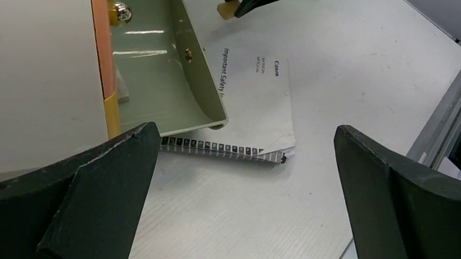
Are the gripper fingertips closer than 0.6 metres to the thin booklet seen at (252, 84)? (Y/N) Y
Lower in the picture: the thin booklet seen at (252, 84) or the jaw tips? the jaw tips
